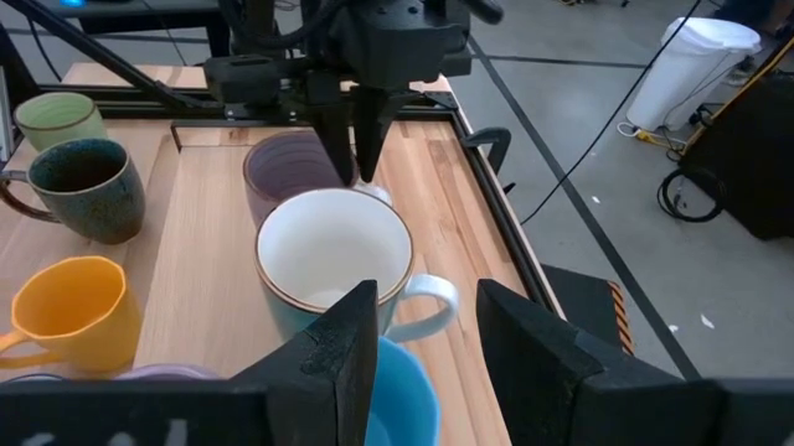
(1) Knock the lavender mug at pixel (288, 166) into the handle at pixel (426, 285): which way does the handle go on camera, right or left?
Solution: Right.
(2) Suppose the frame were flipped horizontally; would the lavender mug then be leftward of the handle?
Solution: No.
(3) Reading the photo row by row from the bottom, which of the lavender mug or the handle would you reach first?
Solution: The handle.
